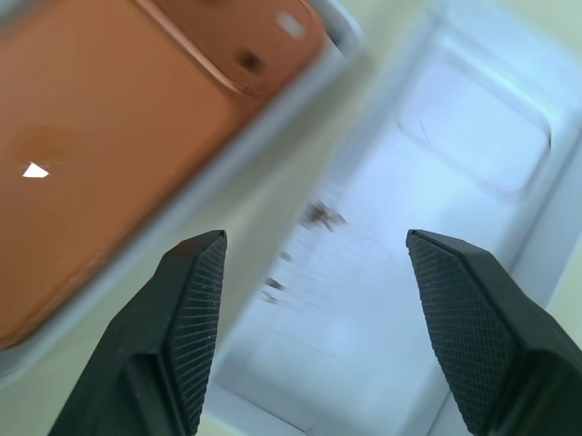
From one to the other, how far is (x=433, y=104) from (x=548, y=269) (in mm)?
99

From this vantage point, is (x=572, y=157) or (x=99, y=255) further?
(x=572, y=157)

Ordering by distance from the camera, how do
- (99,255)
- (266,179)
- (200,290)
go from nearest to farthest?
1. (200,290)
2. (99,255)
3. (266,179)

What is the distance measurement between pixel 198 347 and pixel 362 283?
0.334 ft

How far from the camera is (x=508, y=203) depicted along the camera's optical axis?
17.6 centimetres

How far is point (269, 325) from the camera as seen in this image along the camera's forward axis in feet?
0.509

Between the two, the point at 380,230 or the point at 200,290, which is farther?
the point at 380,230

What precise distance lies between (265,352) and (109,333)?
0.104 meters

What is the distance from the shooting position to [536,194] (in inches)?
7.03

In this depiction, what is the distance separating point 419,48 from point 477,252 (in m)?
0.135

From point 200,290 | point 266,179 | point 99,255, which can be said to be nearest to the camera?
point 200,290

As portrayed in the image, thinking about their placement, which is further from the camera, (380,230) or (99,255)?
(380,230)

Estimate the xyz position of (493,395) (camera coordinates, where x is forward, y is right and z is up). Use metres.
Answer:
(0.064, 0.037, -0.032)

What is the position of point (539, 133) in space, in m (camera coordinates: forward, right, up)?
(0.181, 0.130, 0.043)

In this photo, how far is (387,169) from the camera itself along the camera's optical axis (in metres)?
0.167

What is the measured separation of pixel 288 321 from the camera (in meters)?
0.156

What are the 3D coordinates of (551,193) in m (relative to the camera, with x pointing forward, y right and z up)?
(0.180, 0.135, 0.013)

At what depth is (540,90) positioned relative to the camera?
0.600 feet

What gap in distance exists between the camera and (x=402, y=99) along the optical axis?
0.561 feet

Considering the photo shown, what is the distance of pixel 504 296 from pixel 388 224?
10.0 centimetres

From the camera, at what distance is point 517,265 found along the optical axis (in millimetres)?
172

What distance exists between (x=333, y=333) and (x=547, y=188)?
0.433 feet

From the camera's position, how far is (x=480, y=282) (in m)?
0.069
